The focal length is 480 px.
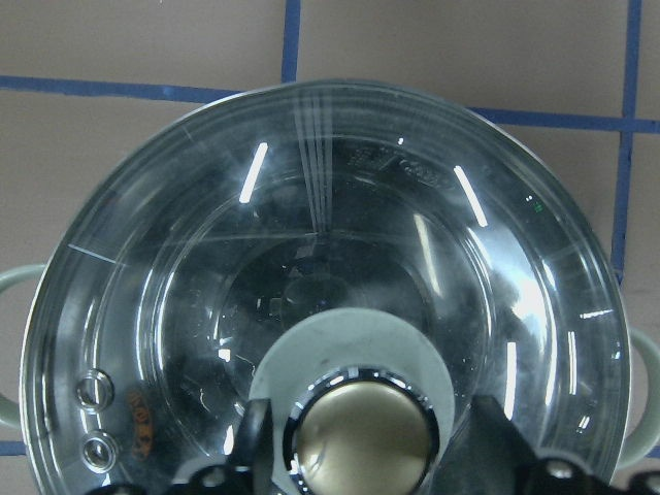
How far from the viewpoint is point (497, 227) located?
201 mm

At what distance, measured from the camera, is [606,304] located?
0.191 m

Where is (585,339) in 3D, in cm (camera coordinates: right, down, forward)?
(10.3, 3.8, 19.6)

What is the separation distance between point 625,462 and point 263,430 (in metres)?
0.178

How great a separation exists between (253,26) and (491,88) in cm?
16.4

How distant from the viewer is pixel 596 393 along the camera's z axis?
197mm

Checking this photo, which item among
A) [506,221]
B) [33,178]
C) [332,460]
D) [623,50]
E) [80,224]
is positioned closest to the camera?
[332,460]

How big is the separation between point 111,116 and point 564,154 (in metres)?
0.305

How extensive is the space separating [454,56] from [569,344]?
0.210 m

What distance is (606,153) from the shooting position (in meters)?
0.332

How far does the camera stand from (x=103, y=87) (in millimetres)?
306

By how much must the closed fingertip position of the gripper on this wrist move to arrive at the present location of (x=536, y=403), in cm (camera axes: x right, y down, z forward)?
(7.6, 1.0, 4.6)

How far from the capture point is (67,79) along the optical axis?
30.4 cm

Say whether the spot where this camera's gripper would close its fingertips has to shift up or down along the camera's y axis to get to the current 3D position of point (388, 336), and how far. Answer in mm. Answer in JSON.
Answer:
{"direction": "up", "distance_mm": 29}

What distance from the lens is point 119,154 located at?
31.0cm

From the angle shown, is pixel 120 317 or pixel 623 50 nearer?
pixel 120 317

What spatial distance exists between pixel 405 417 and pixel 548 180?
11.1cm

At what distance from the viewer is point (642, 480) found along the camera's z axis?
101mm

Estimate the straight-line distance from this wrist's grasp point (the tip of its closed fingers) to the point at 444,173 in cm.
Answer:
10.3

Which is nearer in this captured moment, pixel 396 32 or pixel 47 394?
pixel 47 394

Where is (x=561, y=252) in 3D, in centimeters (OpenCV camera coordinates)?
(9.2, 0.2, 19.4)

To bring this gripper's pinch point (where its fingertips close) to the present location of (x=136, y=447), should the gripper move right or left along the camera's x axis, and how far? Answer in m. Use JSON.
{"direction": "left", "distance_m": 0.094}

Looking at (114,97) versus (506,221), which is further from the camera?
(114,97)

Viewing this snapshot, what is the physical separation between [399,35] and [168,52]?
152 mm

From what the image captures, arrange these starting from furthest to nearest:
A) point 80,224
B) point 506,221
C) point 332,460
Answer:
point 506,221
point 80,224
point 332,460

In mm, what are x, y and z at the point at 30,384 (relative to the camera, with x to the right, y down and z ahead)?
(-114, 51, 177)

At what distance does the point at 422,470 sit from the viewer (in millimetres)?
134
